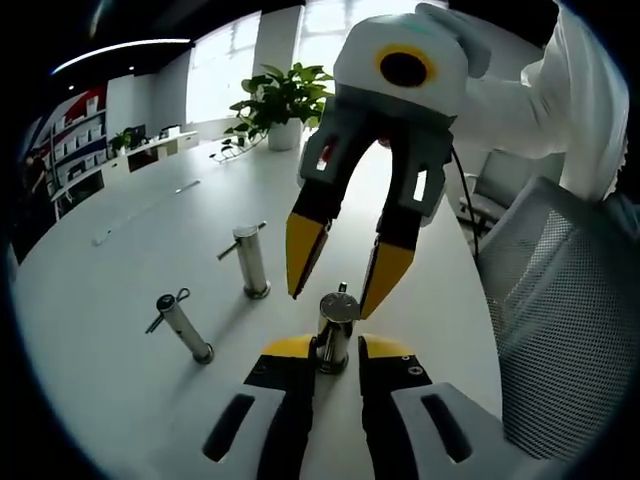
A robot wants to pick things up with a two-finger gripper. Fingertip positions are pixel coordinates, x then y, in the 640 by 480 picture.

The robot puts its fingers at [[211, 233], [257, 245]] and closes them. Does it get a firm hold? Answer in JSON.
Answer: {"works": false, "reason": "finger_hits_object"}

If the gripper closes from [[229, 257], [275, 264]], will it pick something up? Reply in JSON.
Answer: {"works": true}

